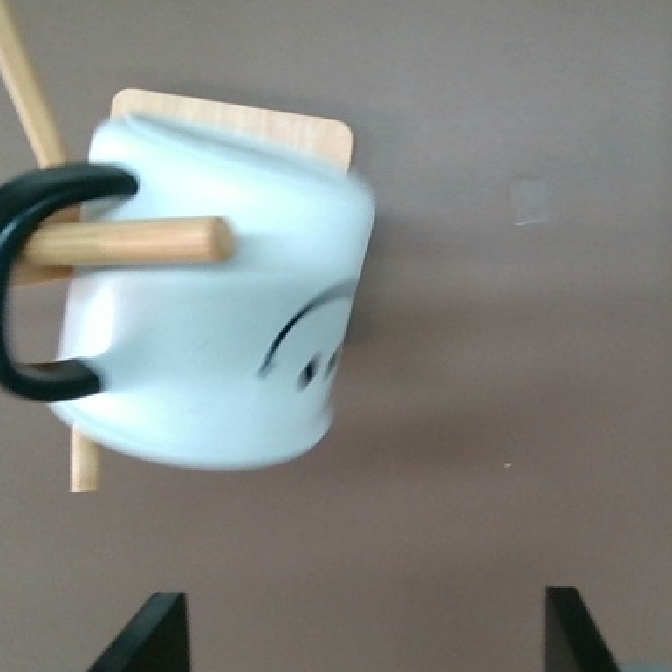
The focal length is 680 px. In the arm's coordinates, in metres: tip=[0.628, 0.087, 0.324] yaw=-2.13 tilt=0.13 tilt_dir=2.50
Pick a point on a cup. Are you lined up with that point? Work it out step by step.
Cup: at (215, 323)
Spot straight below the gripper: (402, 342)
Gap right in the picture ≈ -0.042 m
Gap up in the picture ≈ 0.067 m
Picture right, in the arm's axes = (cos(yaw), sin(yaw)) = (cos(-2.13), sin(-2.13)) = (-0.531, -0.848)
Picture up, in the arm's axes = (-sin(yaw), cos(yaw)) = (0.848, -0.531)
Move = gap right * picture right + gap up * picture up = -0.042 * (-0.531, -0.848) + 0.067 * (0.848, -0.531) = (0.079, 0.000) m
New position = tip + move = (0.628, 0.087) + (0.079, 0.000) = (0.707, 0.087) m
Length of the move = sqrt(0.079^2 + 0.000^2) = 0.079 m
Lined up (within 0.02 m)? 0.079 >= 0.02, so no
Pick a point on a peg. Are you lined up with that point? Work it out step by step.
Peg: at (147, 243)
Spot straight below the gripper: (402, 342)
Gap right in the picture ≈ -0.047 m
Gap up in the picture ≈ 0.090 m
Picture right, in the arm's axes = (cos(yaw), sin(yaw)) = (cos(-2.13), sin(-2.13)) = (-0.531, -0.848)
Picture up, in the arm's axes = (-sin(yaw), cos(yaw)) = (0.848, -0.531)
Move = gap right * picture right + gap up * picture up = -0.047 * (-0.531, -0.848) + 0.090 * (0.848, -0.531) = (0.101, -0.008) m
New position = tip + move = (0.628, 0.087) + (0.101, -0.008) = (0.729, 0.079) m
Length of the move = sqrt(0.101^2 + (-0.008)^2) = 0.101 m
Lined up (within 0.02 m)? 0.101 >= 0.02, so no
